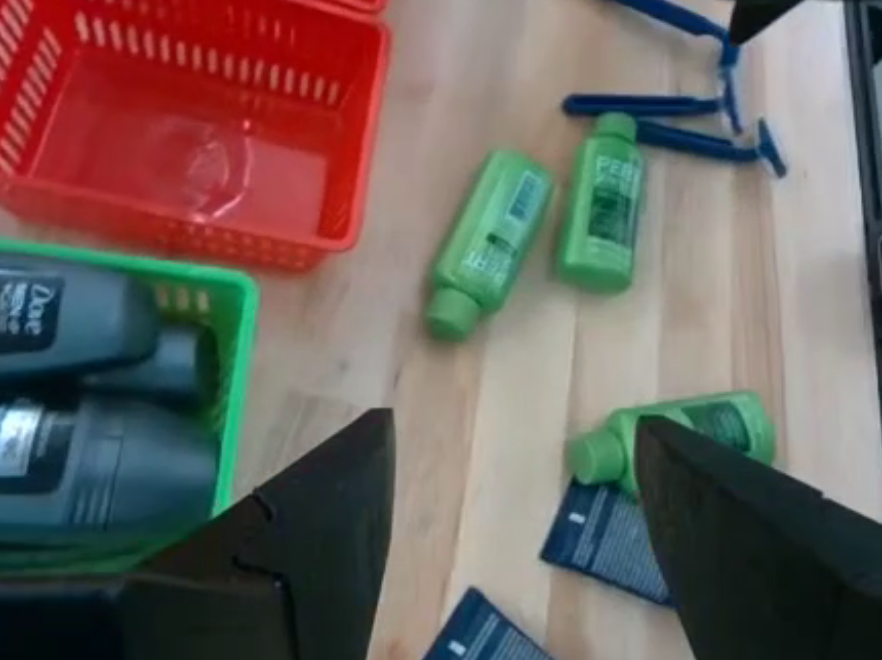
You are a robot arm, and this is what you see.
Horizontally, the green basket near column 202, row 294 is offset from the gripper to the left.
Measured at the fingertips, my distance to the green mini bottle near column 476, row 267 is 19.1 cm.
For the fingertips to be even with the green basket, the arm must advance 12.6 cm.
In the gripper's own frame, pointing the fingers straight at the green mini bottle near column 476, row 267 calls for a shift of 0.2 cm to the left and 2.2 cm down.
